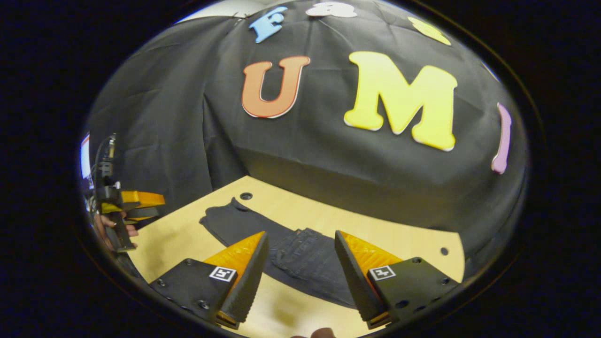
Question: Could you check which is nearer to the camera, pixel 271,212 or pixel 256,195?
Answer: pixel 271,212

Question: the depth at pixel 415,218? Answer in m.
Answer: 0.412

Question: which is nearer, pixel 369,102 or pixel 298,108
Answer: pixel 369,102

